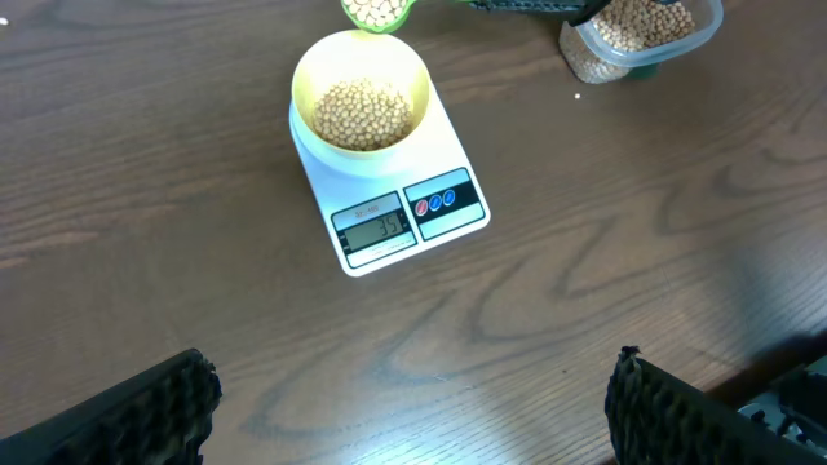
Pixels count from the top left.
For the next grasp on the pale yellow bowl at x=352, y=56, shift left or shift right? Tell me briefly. left
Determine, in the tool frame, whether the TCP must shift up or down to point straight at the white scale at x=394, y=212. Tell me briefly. It's down in the gripper's frame.
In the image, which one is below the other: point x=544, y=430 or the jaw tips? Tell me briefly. Point x=544, y=430 appears below the jaw tips in the image.
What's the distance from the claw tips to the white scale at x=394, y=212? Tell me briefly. About 30.7 cm straight-line.
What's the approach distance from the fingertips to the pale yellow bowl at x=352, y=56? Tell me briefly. Approximately 34.2 cm.
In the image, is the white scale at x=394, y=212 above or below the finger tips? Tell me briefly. The white scale at x=394, y=212 appears above the finger tips in the image.
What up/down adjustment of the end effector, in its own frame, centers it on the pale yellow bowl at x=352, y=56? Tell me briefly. You need 4.9 cm up.
